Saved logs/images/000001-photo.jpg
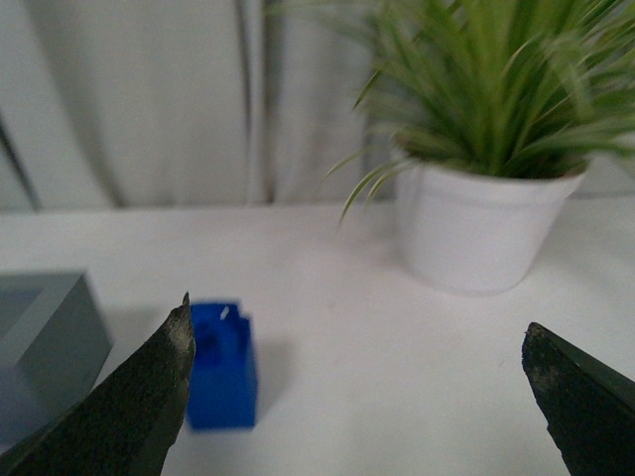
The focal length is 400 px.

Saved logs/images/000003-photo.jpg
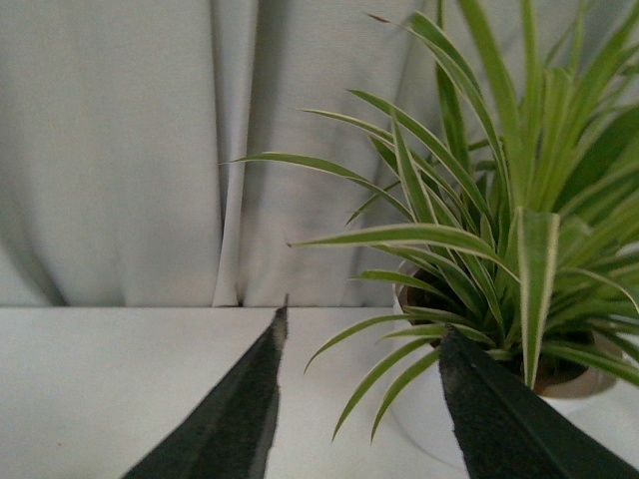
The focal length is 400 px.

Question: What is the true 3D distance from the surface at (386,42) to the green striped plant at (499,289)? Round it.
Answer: 21 centimeters.

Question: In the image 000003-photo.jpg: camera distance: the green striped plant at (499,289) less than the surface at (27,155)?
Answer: Yes.

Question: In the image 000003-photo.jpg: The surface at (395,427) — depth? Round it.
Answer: 38 centimeters.

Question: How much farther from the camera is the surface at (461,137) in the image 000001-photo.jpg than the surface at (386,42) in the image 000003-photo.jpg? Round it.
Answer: 6 centimeters.

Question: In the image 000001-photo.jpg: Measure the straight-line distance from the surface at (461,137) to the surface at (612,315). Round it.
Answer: 23 centimeters.

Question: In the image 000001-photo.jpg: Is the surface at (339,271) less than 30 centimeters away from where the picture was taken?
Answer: No.

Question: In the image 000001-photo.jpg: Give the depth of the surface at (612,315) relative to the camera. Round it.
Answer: 38 centimeters.

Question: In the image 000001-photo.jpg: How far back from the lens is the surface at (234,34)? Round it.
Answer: 43 centimeters.

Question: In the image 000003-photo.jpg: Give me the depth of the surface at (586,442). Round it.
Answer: 6 centimeters.

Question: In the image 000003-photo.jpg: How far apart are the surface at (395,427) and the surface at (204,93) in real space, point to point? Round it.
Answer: 35 centimeters.

